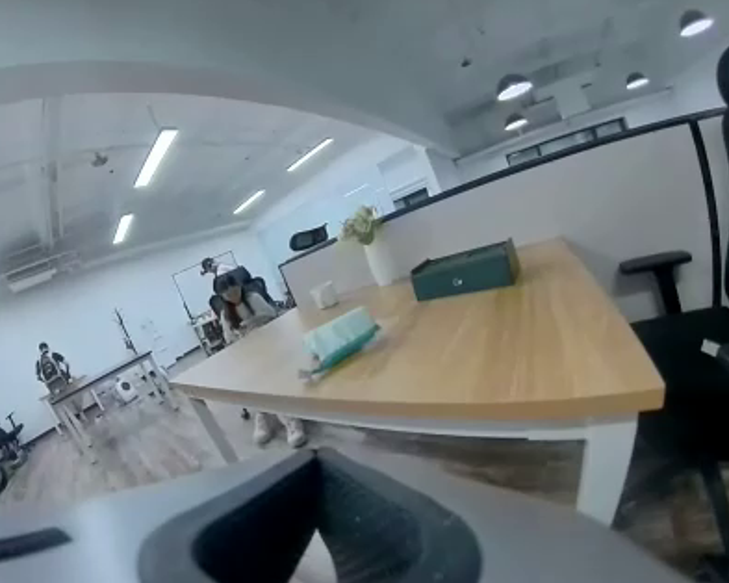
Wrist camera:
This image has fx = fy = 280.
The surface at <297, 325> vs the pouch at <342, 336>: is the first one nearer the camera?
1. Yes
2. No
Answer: 2. No
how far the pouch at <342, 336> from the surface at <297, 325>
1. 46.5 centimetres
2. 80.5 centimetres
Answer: 1. 46.5 centimetres
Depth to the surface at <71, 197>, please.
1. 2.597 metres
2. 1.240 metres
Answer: 1. 2.597 metres
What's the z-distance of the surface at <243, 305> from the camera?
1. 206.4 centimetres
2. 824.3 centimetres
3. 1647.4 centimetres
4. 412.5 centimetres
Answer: 1. 206.4 centimetres
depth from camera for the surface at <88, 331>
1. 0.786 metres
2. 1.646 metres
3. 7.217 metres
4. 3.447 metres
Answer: 4. 3.447 metres
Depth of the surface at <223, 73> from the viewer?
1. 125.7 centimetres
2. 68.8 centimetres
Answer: 1. 125.7 centimetres
